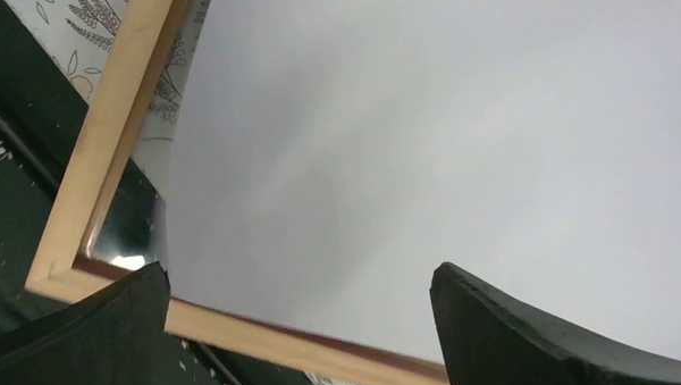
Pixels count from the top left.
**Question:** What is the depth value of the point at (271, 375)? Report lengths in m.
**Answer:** 0.259 m

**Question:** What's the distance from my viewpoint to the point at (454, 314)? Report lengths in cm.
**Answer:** 13.0 cm

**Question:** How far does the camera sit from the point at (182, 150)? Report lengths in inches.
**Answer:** 8.9 in

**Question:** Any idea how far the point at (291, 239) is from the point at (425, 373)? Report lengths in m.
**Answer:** 0.108 m

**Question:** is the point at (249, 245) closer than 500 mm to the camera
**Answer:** Yes

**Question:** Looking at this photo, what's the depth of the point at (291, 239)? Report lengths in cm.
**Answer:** 24.7 cm

